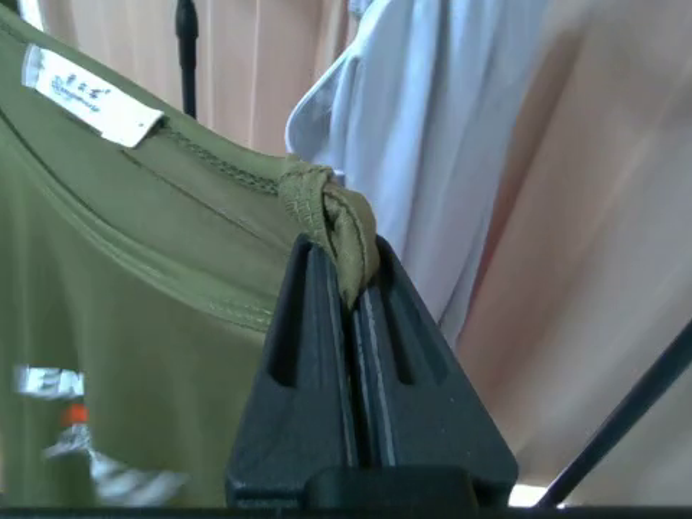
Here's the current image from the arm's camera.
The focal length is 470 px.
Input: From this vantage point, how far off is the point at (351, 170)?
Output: 375 millimeters
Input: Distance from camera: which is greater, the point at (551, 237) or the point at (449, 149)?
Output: the point at (551, 237)
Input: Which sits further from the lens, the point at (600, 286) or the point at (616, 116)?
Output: the point at (600, 286)
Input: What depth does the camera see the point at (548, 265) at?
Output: 775 millimeters
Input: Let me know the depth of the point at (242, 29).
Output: 849 millimeters
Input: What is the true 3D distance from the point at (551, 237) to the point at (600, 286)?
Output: 104 millimeters
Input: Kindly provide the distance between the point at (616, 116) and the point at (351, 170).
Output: 435 millimeters
